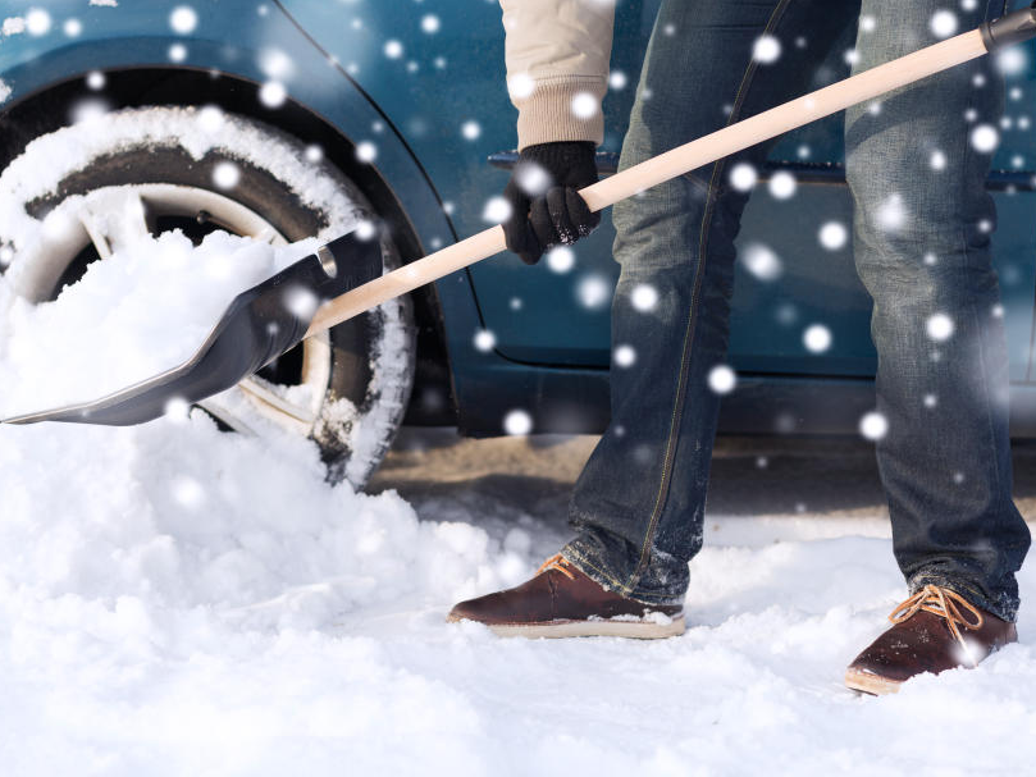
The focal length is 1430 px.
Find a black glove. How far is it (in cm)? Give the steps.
Position in the image: (550, 197)
Edge pixels: (524, 261), (573, 141)
Size in pixels = sqrt((573 - 524)^2 + (261 - 141)^2) = 130 px
Real size ≈ 15.4 cm
Distance = focal length * real size / size in pixels = 1430 * 15.4 / 130 = 169.4 cm
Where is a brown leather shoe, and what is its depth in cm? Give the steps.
Position in the image: (569, 608)
Edge pixels: (456, 606), (684, 618)
Size in pixels = sqrt((684 - 456)^2 + (618 - 606)^2) = 228 px
Real size ≈ 28.2 cm
Distance = focal length * real size / size in pixels = 1430 * 28.2 / 228 = 176.9 cm
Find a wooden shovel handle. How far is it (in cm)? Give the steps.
Position in the image: (669, 168)
Edge pixels: (310, 327), (981, 40)
Size in pixels = sqrt((981 - 310)^2 + (327 - 40)^2) = 730 px
Real size ≈ 83.5 cm
Distance = focal length * real size / size in pixels = 1430 * 83.5 / 730 = 163.6 cm
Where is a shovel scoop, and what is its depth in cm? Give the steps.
Position in the image: (240, 337)
Edge pixels: (1, 421), (380, 247)
Size in pixels = sqrt((380 - 1)^2 + (421 - 247)^2) = 417 px
Real size ≈ 50.6 cm
Distance = focal length * real size / size in pixels = 1430 * 50.6 / 417 = 173.5 cm
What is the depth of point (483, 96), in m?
1.924
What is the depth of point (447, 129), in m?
1.934
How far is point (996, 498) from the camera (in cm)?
161.7
